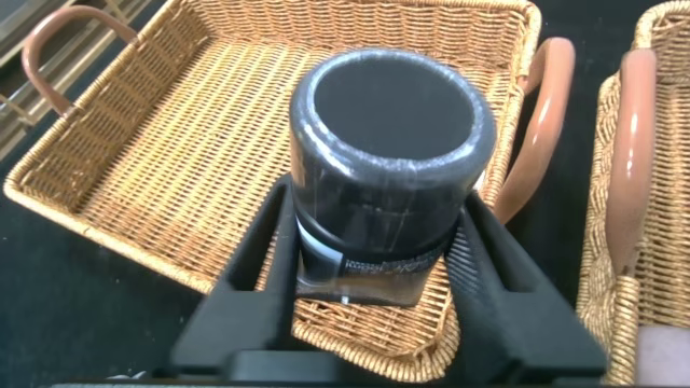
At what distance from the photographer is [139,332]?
289mm

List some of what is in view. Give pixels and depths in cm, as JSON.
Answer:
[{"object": "black cylindrical container", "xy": [390, 140], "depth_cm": 7.3}]

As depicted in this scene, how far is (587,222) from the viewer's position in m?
0.243

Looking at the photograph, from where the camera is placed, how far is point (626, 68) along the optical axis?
0.547 feet

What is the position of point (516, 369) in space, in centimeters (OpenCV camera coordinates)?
(3.3, 3.2, 6.5)

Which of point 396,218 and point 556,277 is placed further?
point 556,277

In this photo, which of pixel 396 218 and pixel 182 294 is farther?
pixel 182 294

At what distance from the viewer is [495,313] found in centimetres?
7.3

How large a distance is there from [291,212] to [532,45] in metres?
0.252

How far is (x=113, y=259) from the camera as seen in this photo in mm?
334

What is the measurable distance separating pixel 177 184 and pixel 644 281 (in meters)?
0.388

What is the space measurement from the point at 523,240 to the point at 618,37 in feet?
0.760

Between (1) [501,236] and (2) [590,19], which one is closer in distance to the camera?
(1) [501,236]

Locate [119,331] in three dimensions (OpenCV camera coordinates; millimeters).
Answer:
(-189, 113, 294)

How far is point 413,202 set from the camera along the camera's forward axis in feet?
0.235

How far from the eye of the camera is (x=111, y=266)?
1.084 feet

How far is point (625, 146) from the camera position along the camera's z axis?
148 millimetres
